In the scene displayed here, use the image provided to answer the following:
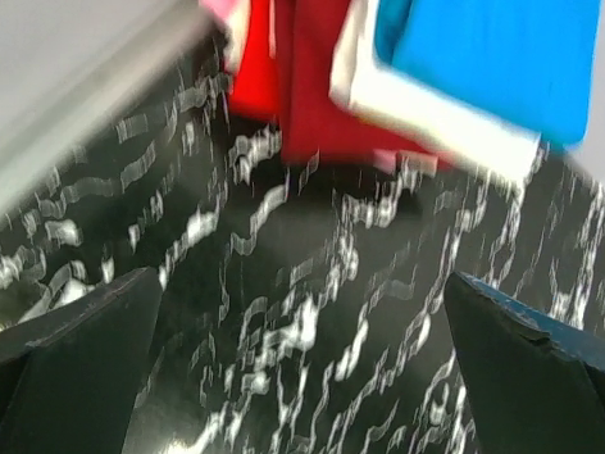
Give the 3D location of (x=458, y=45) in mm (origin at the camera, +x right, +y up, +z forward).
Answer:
(104, 121, 329)

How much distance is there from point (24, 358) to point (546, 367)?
89 millimetres

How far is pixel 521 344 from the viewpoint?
0.325 feet

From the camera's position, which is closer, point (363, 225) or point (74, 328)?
point (74, 328)

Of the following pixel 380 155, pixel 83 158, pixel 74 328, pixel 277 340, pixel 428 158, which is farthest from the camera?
pixel 380 155

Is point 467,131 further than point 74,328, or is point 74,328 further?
point 467,131

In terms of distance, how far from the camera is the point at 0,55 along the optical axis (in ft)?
0.97

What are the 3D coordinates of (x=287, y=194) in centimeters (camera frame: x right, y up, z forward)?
(-1.3, 3.0, 46.2)

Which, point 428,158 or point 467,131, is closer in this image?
point 467,131

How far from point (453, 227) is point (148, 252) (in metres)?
0.32

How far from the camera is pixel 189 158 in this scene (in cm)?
42.9

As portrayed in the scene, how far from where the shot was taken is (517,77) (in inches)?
14.59

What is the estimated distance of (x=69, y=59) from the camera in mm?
371

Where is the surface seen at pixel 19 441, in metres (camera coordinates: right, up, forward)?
(-0.045, -0.034, 0.079)

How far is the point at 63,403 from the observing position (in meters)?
0.09

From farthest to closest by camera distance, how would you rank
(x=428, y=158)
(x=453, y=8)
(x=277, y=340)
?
(x=428, y=158)
(x=277, y=340)
(x=453, y=8)

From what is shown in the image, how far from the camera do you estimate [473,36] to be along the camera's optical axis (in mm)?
335

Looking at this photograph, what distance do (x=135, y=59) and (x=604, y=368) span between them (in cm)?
43.7

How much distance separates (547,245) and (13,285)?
1.827 feet

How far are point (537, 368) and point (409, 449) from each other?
40.4 centimetres

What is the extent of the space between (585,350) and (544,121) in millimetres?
364

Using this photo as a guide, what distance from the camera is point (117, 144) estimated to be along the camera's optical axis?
406mm

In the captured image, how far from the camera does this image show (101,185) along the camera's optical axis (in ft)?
1.29
